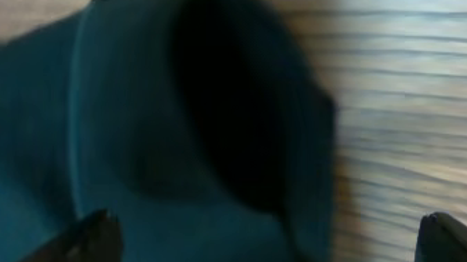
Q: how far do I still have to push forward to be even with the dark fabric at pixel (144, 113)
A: 0.048m
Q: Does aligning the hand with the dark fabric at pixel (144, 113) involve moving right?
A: no
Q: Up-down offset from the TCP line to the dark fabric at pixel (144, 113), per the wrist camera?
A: 0.002m up
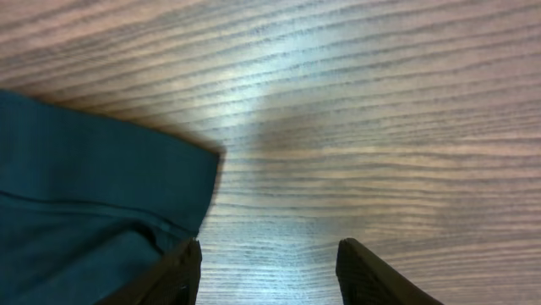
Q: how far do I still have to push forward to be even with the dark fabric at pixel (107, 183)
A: 0.108m
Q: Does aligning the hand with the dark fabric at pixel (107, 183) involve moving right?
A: no
